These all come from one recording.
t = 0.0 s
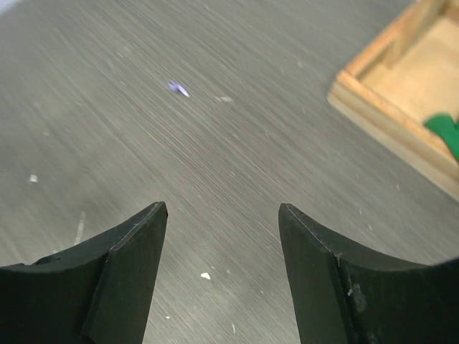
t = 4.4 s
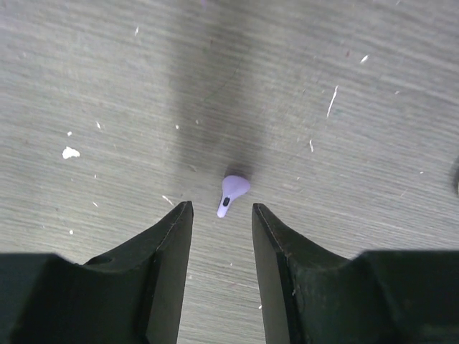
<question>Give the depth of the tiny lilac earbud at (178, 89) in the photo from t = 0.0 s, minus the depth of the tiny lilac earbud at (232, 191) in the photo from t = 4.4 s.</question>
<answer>24.8 cm</answer>
